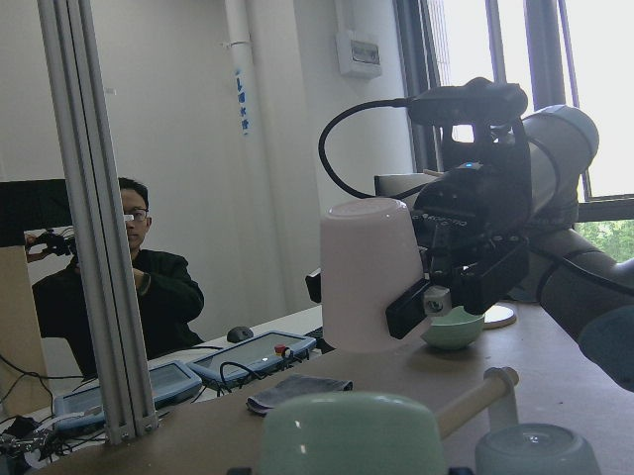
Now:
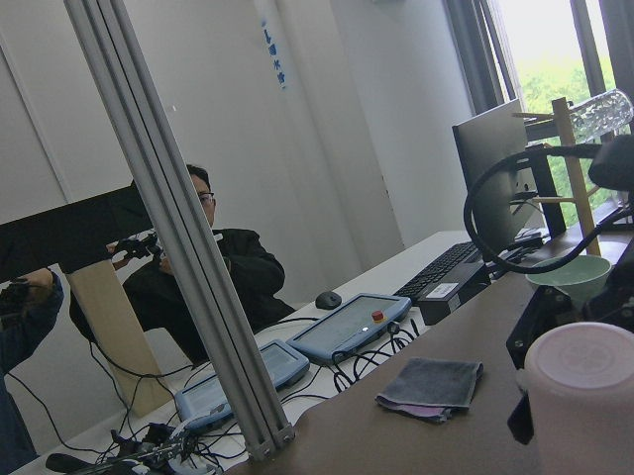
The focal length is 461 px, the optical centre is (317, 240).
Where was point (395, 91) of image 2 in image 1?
[347, 159]
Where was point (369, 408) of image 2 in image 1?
[238, 411]
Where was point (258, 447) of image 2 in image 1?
[116, 430]
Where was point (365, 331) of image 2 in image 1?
[264, 360]
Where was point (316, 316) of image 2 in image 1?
[223, 346]
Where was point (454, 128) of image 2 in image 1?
[375, 177]
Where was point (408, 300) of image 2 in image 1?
[313, 340]
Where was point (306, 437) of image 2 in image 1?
[168, 429]
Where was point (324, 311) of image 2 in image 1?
[233, 343]
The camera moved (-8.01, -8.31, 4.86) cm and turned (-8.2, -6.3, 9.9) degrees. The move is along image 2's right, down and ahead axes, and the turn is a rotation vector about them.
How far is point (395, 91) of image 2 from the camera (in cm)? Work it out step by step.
In image 1: (347, 159)
Lens distortion: small
With the camera's turn undone = (347, 159) rotated by (8.2, 6.3, -9.9) degrees = (379, 79)
Disparity in x = 379 - 395 = -16 px
Pixels from centre = 379 - 317 = 62 px
Depth = (focal length * move right - pixels from centre * move ahead) / disparity = (461 * (-8.01) - 62 * 4.86) / (-16) = (-3692.61 - 301.32) / (-16) = -3993.93 / (-16) = 249.6 cm
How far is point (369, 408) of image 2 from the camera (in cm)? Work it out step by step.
In image 1: (238, 411)
Lens distortion: small
With the camera's turn undone = (238, 411) rotated by (8.2, 6.3, -9.9) degrees = (315, 344)
Disparity in y = 344 - 408 = -64 px
Pixels from centre = 344 - 240 = 104 px
Depth = (focal length * move down - pixels from centre * move ahead) / disparity = (461 * (-8.31) - 104 * 4.86) / (-64) = (-3830.91 - 505.44) / (-64) = -4336.35 / (-64) = 67.8 cm
